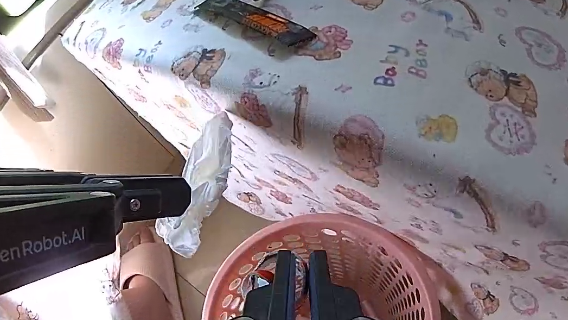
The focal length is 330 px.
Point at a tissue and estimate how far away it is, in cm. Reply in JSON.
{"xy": [206, 167], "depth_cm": 16.6}
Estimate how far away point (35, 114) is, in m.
0.324
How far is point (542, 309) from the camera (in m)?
0.194
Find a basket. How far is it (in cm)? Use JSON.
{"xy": [388, 259], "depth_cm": 35.4}
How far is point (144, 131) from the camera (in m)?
0.533
